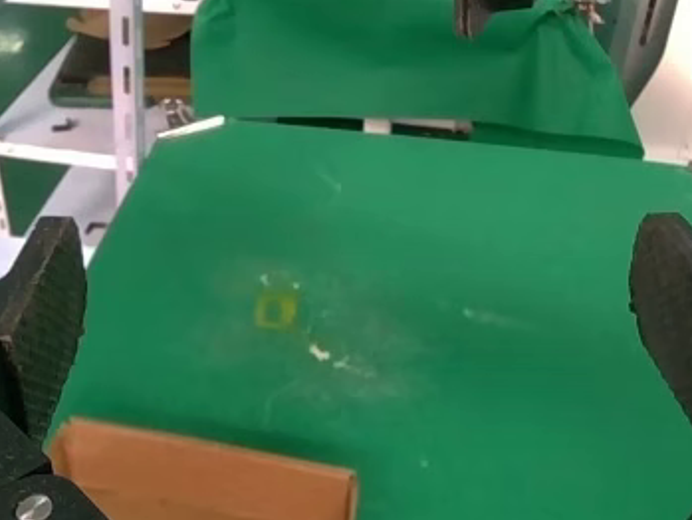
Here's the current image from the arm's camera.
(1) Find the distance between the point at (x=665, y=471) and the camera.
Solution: 60.8 cm from the camera.
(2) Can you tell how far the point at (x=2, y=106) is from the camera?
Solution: About 252.6 cm from the camera.
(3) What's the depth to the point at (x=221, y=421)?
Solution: 60.4 cm from the camera.
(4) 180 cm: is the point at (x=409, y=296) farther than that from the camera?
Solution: No.
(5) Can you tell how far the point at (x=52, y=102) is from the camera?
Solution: Approximately 173.6 cm.
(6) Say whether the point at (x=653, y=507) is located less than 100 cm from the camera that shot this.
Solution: Yes.
